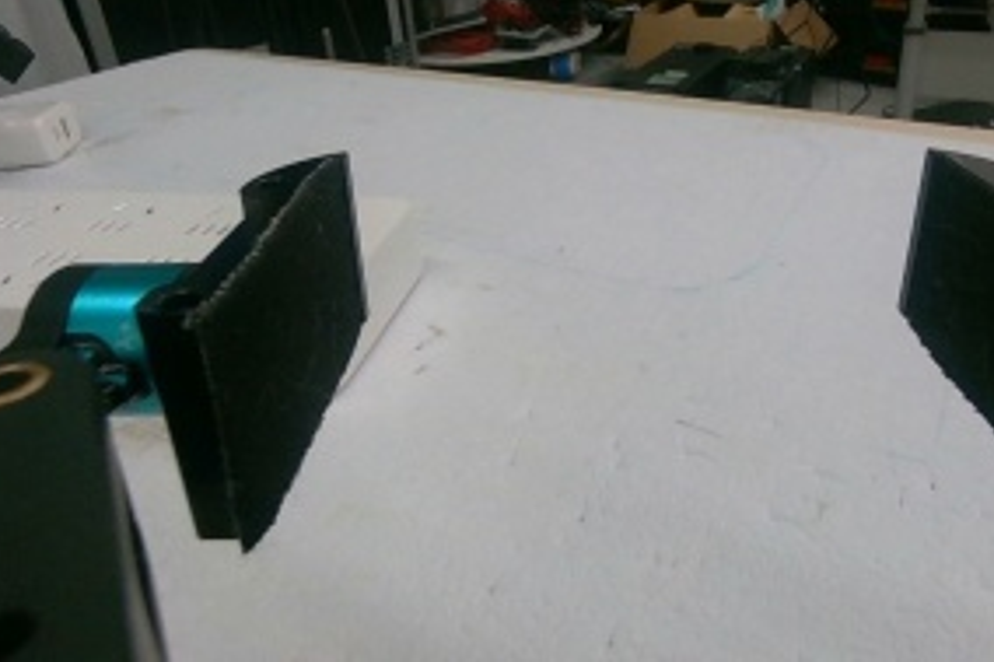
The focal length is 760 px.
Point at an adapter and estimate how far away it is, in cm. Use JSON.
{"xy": [12, 138], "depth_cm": 42.2}
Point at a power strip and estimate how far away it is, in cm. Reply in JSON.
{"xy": [8, 260], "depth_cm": 26.4}
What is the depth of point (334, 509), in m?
0.194
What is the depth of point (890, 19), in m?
2.598
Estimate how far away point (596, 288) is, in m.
0.284
